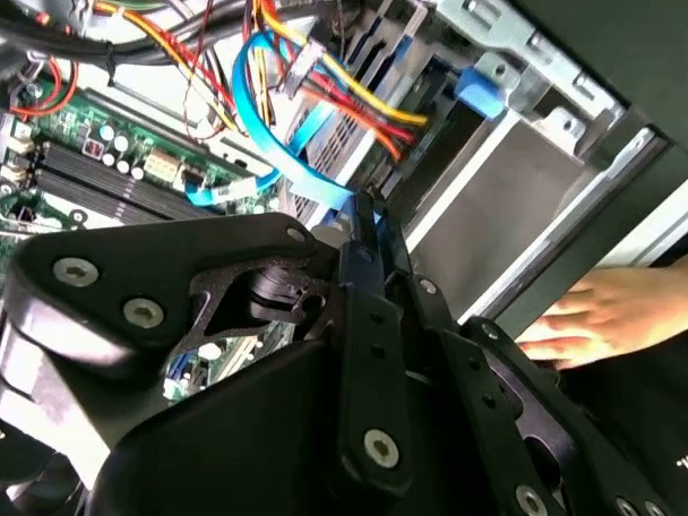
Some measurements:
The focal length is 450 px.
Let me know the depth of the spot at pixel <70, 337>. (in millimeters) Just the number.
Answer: 65
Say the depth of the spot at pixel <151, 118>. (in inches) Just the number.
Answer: 11.3
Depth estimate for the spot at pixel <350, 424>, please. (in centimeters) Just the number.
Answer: 6.5
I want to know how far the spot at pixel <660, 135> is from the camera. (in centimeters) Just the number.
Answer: 15.9
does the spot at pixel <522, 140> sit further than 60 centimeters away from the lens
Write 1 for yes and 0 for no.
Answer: 0
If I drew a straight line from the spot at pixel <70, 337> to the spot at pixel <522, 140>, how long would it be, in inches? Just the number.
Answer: 9.4
